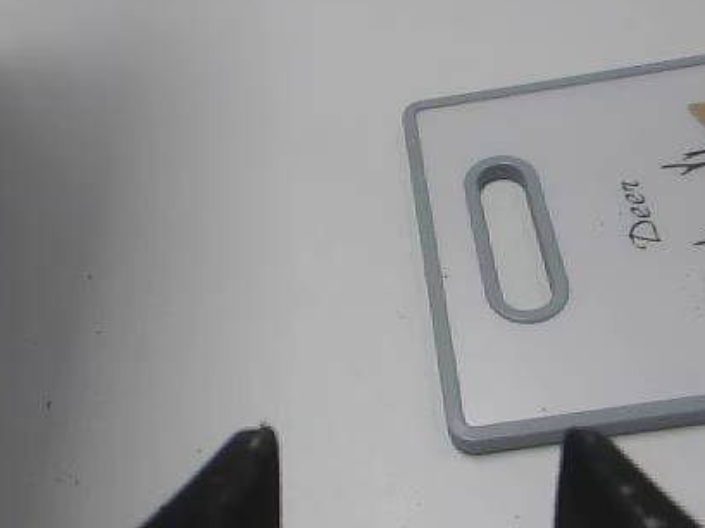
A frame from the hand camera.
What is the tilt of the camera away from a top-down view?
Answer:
40 deg
